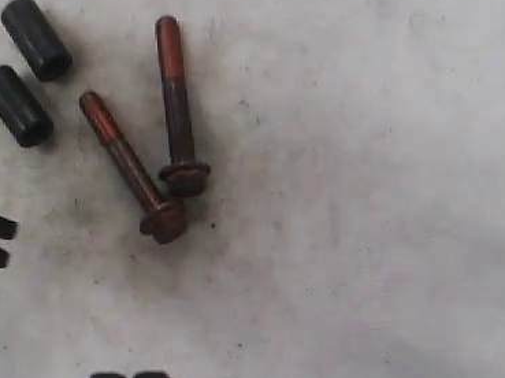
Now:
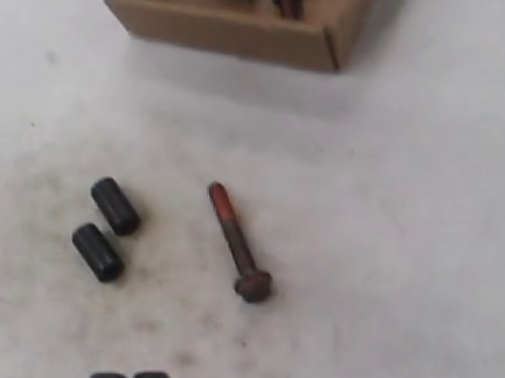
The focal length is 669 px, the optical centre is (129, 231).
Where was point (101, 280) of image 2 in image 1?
[23, 144]
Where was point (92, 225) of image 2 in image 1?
[7, 67]
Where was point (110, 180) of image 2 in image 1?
[27, 0]
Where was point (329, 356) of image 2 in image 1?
[323, 241]
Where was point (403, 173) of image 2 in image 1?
out of view
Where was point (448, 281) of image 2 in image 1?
[489, 137]
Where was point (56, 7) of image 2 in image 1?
out of view
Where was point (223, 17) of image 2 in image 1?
out of view
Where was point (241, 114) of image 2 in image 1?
out of view
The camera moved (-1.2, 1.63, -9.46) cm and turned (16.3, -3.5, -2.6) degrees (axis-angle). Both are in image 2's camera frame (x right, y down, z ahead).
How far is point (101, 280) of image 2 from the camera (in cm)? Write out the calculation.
Same point in image 1: (23, 144)
Lens distortion: small
Corrected for the turn = (23, 144) rotated by (-16.3, 3.5, 2.6) degrees = (64, 332)
Disparity in y = 332 - 280 = 52 px
Pixels from centre = 332 - 231 = 101 px
Depth = (focal length × move down - pixels from centre × move ahead) / disparity = (669 × 1.63 - 101 × (-9.46)) / 52 = (1090.47 - (-955.46)) / 52 = 2045.93 / 52 = 39.3 cm
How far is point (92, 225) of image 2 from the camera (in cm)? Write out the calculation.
Same point in image 1: (7, 67)
Lens distortion: small
Corrected for the turn = (7, 67) rotated by (-16.3, 3.5, 2.6) degrees = (55, 257)
Disparity in x = 55 - 92 = -37 px
Pixels from centre = 55 - 129 = -74 px
Depth = (focal length × move right - pixels from centre × move ahead) / disparity = (669 × (-1.2) - (-74) × (-9.46)) / (-37) = (-802.8 - 700.04) / (-37) = -1502.84 / (-37) = 40.6 cm
